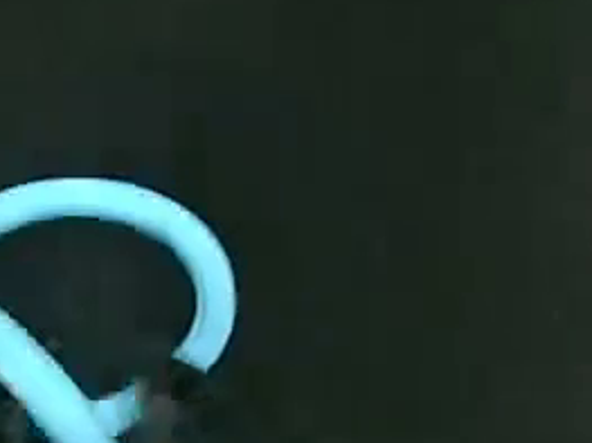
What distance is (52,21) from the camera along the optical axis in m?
0.176

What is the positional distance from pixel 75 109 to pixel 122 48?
0.045 ft

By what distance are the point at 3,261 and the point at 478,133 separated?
9.0 cm

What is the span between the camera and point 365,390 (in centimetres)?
19.1

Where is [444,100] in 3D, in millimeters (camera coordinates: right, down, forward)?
(27, -22, 193)

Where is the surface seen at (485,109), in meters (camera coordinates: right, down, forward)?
(0.034, -0.021, 0.194)

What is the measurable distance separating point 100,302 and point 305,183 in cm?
4.3

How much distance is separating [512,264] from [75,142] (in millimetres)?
84

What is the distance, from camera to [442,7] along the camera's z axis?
192mm

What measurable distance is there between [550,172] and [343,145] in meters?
0.039

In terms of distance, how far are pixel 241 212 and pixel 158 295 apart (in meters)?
0.022

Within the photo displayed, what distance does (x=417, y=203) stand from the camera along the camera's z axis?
7.58 inches

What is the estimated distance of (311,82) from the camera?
0.189 meters

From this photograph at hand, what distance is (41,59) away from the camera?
0.176 meters

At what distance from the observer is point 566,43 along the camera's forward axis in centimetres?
19.7

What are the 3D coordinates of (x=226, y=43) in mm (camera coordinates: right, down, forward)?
(-13, -32, 185)

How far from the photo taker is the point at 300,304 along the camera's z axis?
0.616ft

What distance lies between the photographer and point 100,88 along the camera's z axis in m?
0.179
